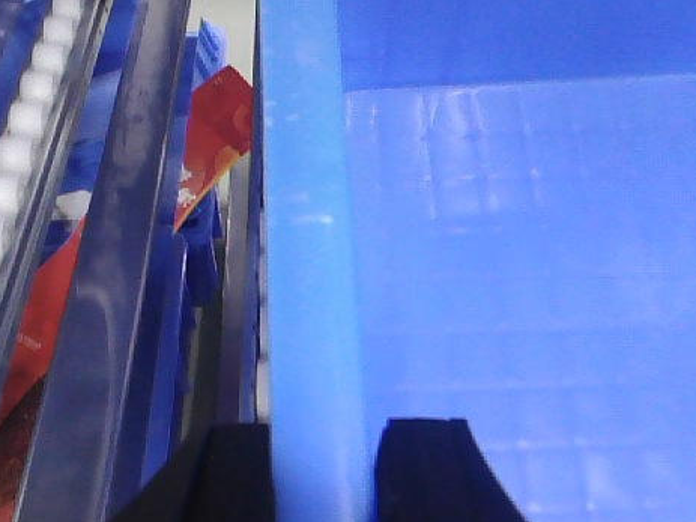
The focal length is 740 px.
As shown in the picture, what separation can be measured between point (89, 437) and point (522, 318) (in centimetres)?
18.4

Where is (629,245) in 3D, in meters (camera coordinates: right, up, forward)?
(0.110, 0.006, 0.300)

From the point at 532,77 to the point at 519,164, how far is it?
43mm

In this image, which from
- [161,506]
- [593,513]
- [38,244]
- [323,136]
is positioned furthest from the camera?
[38,244]

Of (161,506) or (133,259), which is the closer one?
(161,506)

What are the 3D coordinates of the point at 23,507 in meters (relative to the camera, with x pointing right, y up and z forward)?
(-0.126, -0.096, 0.286)

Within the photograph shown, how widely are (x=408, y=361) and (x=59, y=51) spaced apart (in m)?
0.42

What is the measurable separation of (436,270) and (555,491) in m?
0.09

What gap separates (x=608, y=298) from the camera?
0.953ft

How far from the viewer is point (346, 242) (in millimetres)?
122

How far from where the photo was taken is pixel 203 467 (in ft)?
0.33

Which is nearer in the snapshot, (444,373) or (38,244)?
(444,373)

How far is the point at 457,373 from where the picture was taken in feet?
0.92

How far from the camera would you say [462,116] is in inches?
12.70

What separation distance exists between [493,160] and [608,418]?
0.11 m

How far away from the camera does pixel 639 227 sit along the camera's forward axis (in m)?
0.30

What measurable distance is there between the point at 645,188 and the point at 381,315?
121 millimetres

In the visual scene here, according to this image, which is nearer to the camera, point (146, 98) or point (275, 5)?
point (275, 5)

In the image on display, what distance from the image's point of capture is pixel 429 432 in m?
0.10

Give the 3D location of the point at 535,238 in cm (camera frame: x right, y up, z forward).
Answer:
(7.5, 0.9, 30.2)

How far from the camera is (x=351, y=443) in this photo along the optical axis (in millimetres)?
106

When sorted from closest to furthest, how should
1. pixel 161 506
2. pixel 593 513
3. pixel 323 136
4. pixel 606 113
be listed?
pixel 161 506
pixel 323 136
pixel 593 513
pixel 606 113

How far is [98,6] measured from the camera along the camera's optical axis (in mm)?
595
